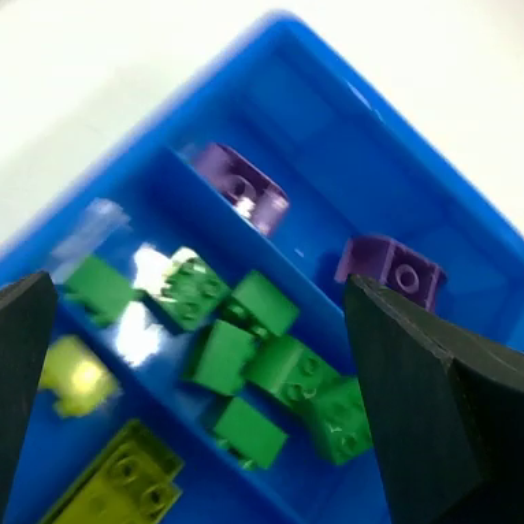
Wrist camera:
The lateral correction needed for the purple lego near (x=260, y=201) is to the right.
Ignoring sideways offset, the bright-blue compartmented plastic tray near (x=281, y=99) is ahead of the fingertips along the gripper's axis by 0.158 meters.
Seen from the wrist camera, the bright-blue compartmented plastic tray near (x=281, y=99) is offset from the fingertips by 0.041 meters right.
